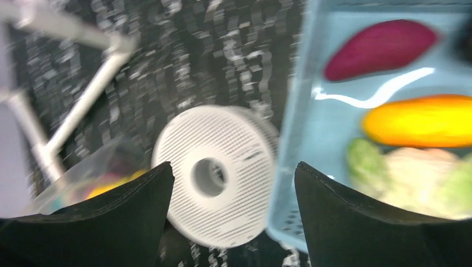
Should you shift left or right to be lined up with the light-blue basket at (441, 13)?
Right.

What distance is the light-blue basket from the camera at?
25.4 cm.

